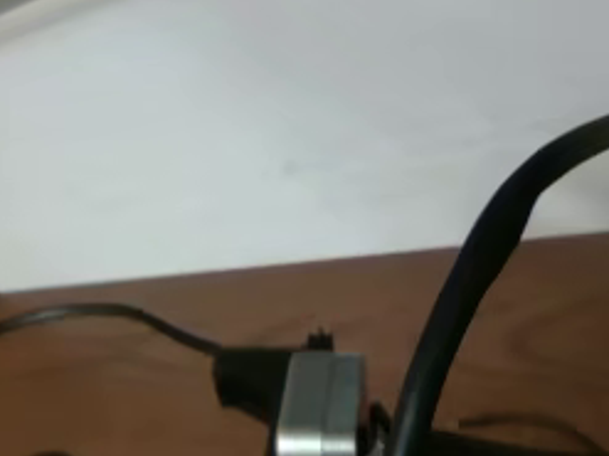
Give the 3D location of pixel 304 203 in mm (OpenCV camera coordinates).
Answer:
(2, -23, 785)

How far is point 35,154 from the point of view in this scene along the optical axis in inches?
33.51

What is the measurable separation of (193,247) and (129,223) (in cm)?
7.5

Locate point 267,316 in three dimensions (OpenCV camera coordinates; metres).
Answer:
(-0.038, 0.096, 0.859)

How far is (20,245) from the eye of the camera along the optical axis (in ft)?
3.407

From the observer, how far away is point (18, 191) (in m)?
0.923

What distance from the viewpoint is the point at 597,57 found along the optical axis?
1.767 feet

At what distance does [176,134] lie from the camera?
752 mm

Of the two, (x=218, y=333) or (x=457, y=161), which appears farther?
(x=218, y=333)

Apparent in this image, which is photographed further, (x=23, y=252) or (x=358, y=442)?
(x=23, y=252)

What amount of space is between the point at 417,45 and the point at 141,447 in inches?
20.33

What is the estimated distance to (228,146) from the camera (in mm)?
743

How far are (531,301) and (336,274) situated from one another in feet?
0.734

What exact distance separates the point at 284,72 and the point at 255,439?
0.351m

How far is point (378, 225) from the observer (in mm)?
782

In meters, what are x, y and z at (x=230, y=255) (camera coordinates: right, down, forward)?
(-0.081, 0.032, 0.913)

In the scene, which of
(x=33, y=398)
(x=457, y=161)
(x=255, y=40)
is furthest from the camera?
(x=33, y=398)

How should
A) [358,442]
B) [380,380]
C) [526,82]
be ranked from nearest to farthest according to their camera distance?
[358,442] → [526,82] → [380,380]

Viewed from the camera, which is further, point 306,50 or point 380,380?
point 380,380

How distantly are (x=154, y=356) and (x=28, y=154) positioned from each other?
25.8 centimetres

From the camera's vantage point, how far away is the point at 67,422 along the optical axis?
0.935 meters

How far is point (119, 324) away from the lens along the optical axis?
0.995 metres

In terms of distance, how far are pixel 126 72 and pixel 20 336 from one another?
1.761 ft
